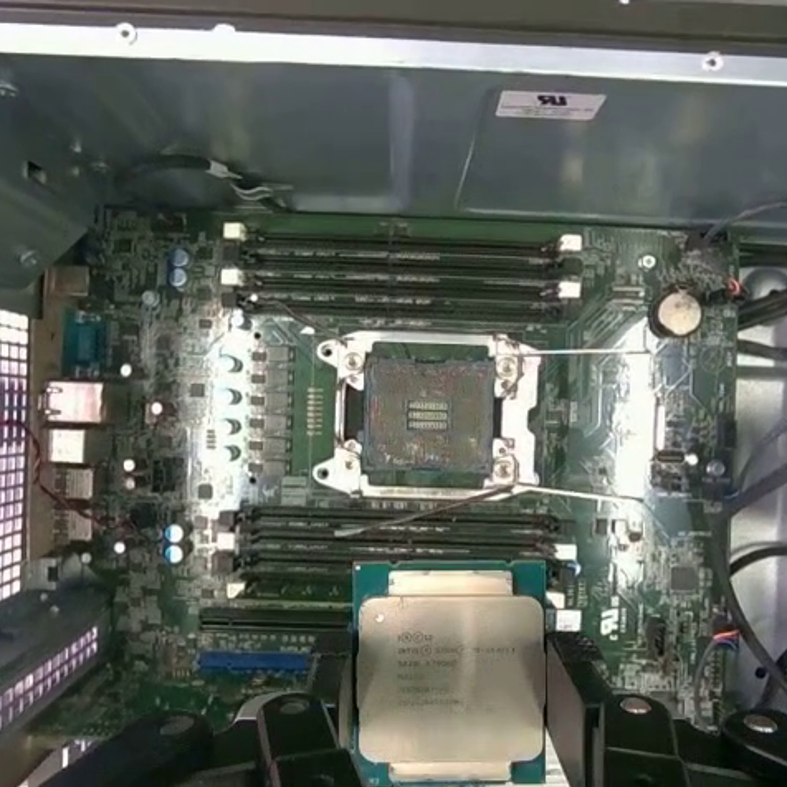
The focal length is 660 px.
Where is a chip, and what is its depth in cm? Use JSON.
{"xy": [447, 682], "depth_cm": 14.7}
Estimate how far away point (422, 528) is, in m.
0.301
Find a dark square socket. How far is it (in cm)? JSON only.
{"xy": [422, 415], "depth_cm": 30.0}
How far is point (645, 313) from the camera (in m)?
0.305
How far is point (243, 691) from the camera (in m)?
0.279
